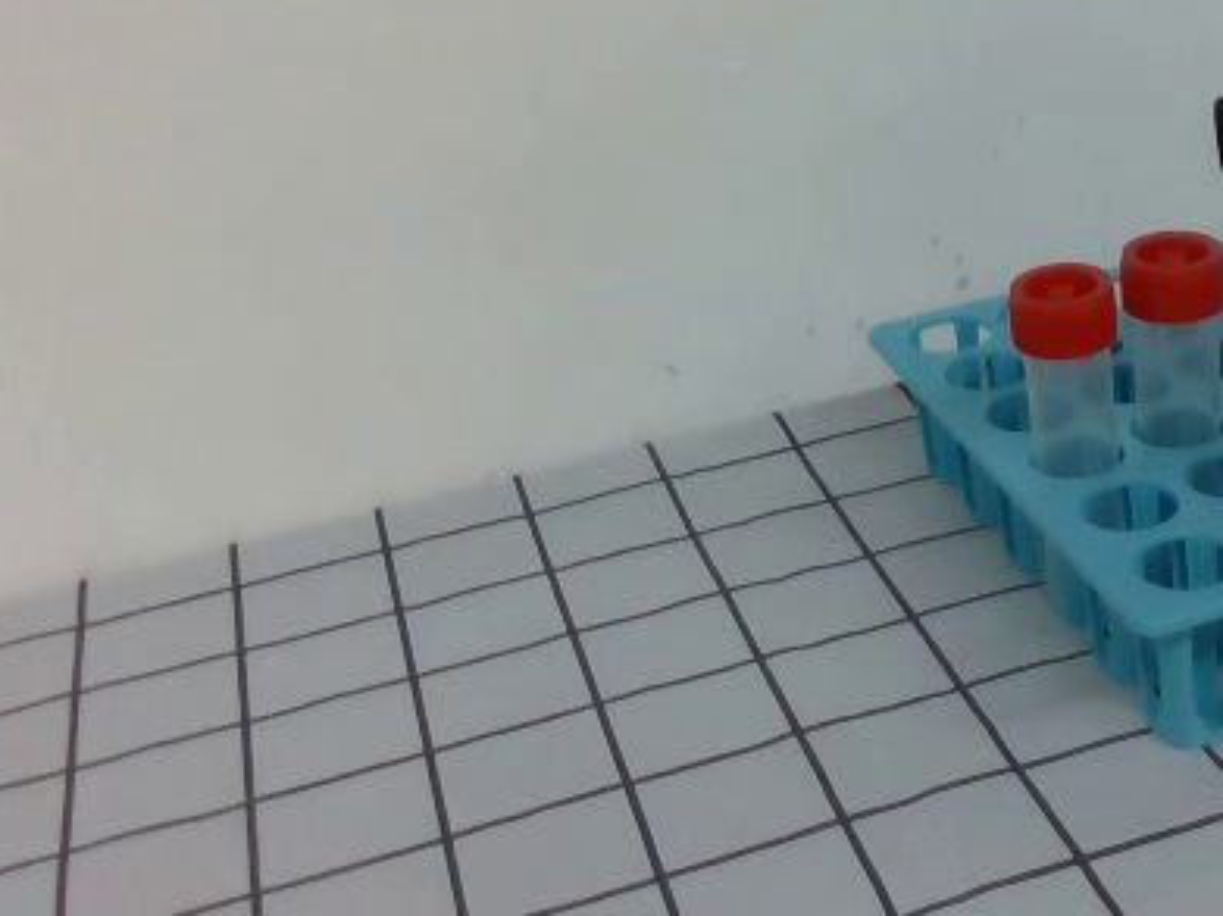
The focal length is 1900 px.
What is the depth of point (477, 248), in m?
0.65
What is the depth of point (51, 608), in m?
0.62
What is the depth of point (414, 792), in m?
0.51
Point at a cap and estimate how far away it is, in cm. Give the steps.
Position in the image: (1065, 301)
Endpoints: (1011, 311), (1115, 311)
Span in the image = 1115 - 1011 = 104 px
True span: about 2.8 cm
Distance = focal length * true span / span in the image = 1900 * 2.8 / 104 = 51.2 cm
